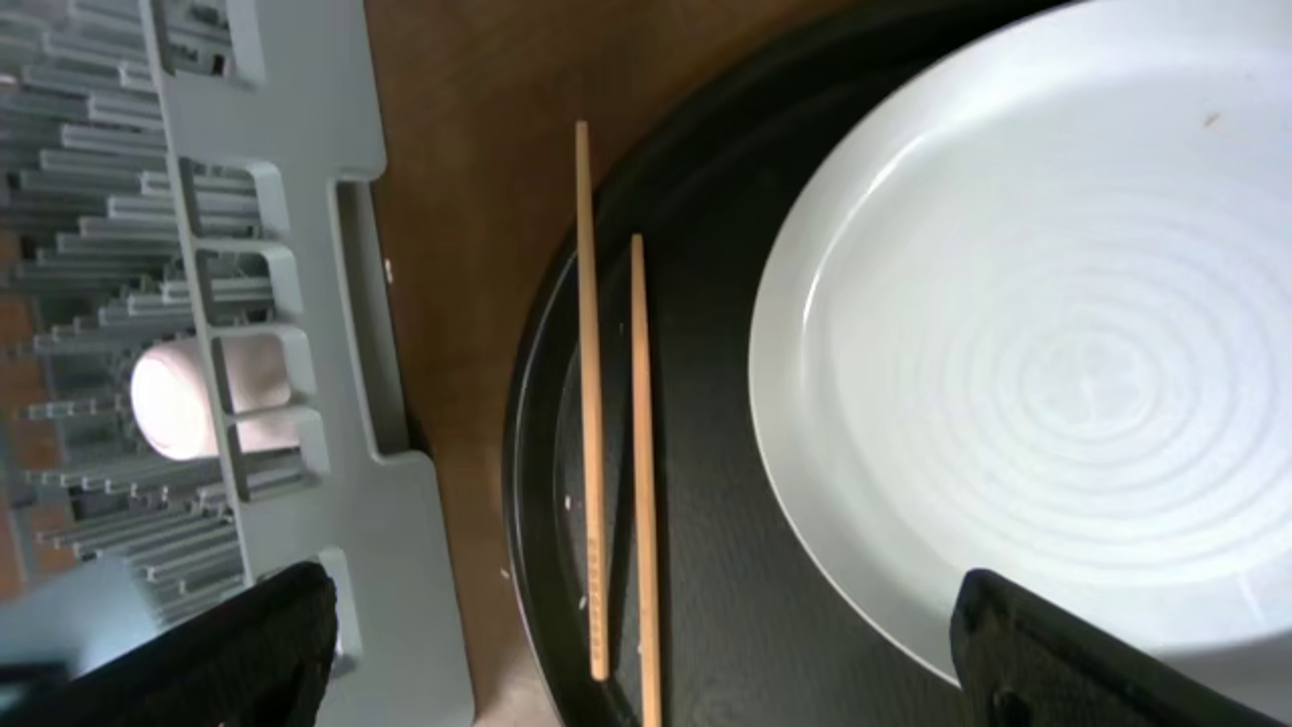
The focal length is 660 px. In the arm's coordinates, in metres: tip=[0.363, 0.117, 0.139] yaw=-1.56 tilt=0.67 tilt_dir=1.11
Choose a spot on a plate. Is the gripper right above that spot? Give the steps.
Plate: pixel (1020, 344)
Going straight down, the gripper lands at: (898, 423)
Offset right in the picture ≈ 0.032 m
Offset up in the picture ≈ 0.028 m
Picture right, in the arm's axes = (cos(yaw), sin(yaw)) = (cos(-1.56), sin(-1.56)) = (0.011, -1.000)
Picture up, in the arm's axes = (-sin(yaw), cos(yaw)) = (1.000, 0.011)
Move = offset right · picture right + offset up · picture up = 0.032 · (0.011, -1.000) + 0.028 · (1.000, 0.011) = (0.028, -0.032) m
Target = tip + move = (0.363, 0.117) + (0.028, -0.032) = (0.391, 0.085) m
Distance to move = √(0.028² + (-0.032)²) = 0.043 m
Lined up (within 0.02 m)? 0.043 ≥ 0.02, so no
